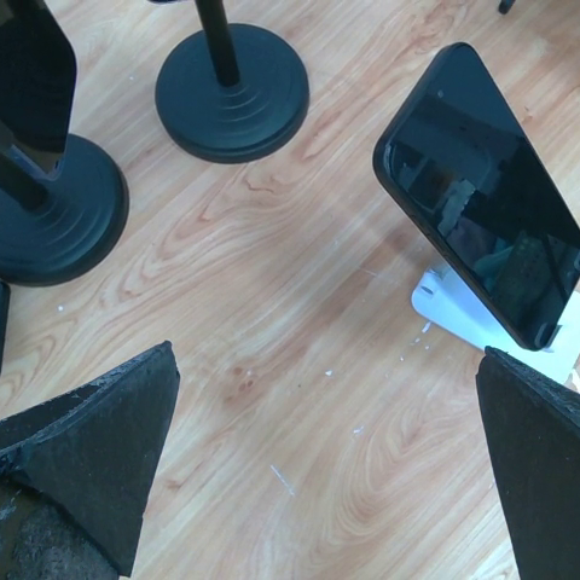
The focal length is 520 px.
From the jaws, how far left or right is the white phone stand at [445, 301]? -> Right 7.5 cm
What's the z-distance of the white phone stand at [445, 301] from the camera? -> 34.3 cm
